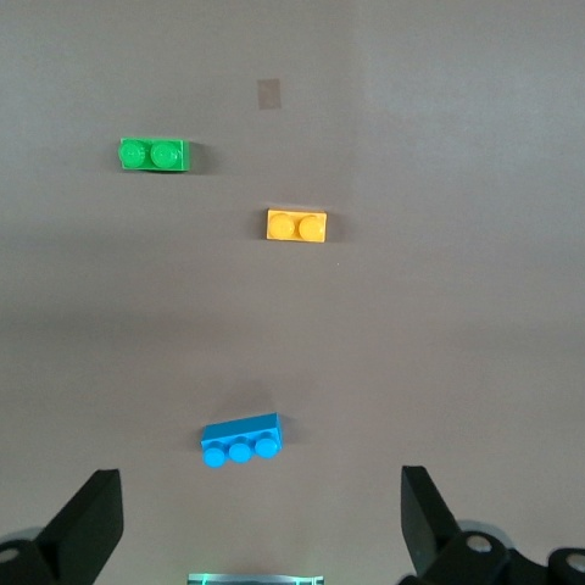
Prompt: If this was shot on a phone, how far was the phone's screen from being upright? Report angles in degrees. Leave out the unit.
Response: 76

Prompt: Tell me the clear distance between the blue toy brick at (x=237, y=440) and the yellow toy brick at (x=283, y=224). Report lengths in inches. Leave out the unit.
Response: 8.7

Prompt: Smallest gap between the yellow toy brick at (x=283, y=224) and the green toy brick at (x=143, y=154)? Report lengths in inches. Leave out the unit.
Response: 3.7

